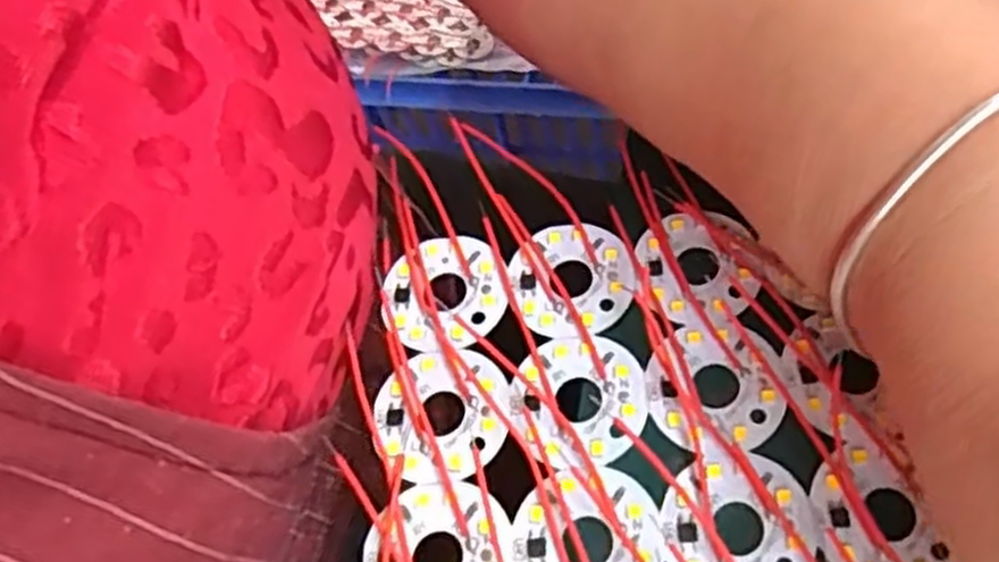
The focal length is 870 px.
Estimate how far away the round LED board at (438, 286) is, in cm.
21.2
